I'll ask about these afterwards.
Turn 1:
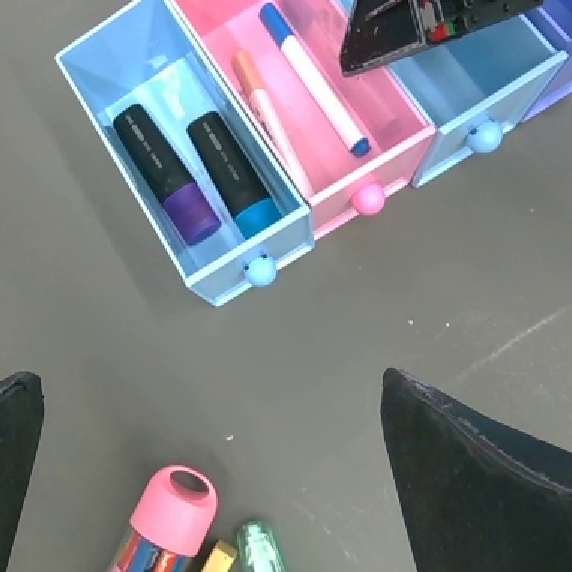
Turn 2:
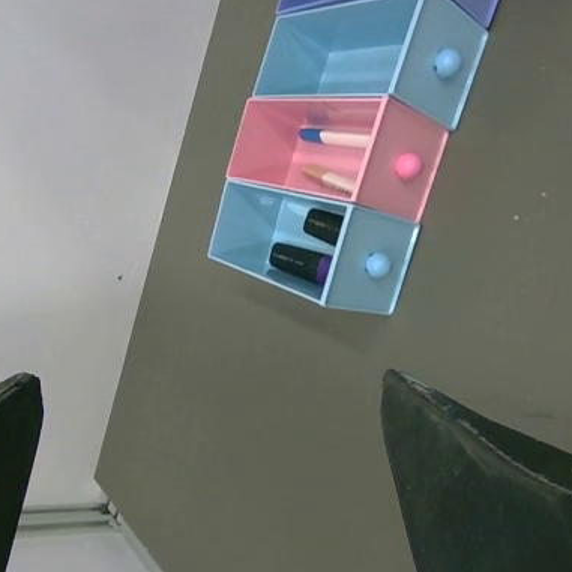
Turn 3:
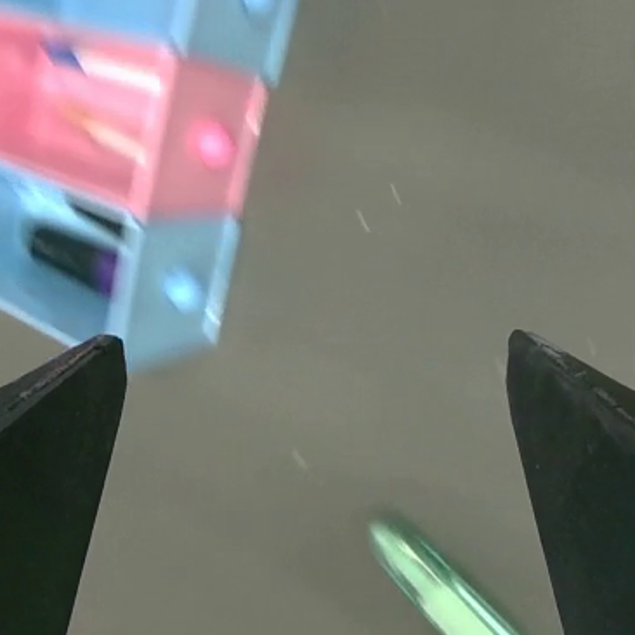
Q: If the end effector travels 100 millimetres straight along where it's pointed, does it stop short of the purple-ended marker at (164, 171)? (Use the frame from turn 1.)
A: yep
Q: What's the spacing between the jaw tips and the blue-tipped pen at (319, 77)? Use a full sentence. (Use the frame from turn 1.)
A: Measured at the fingertips, my distance to the blue-tipped pen at (319, 77) is 290 millimetres.
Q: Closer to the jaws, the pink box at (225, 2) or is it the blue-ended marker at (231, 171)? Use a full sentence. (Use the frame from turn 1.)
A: Comparing the pink box at (225, 2) with the blue-ended marker at (231, 171), the fingertips are nearer to the blue-ended marker.
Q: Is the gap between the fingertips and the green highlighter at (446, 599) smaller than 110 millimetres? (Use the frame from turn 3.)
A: nope
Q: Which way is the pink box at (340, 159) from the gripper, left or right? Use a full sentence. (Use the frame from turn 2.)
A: Aligning the TCP with the pink box at (340, 159) requires a shift to the right.
